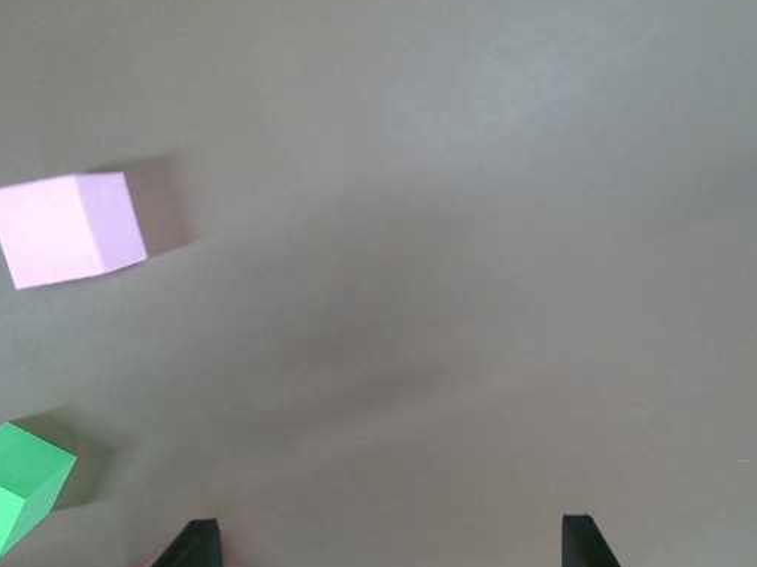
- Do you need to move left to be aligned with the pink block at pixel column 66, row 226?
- yes
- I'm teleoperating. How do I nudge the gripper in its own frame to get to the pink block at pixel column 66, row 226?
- left 0.212 m, up 0.093 m and forward 0.203 m
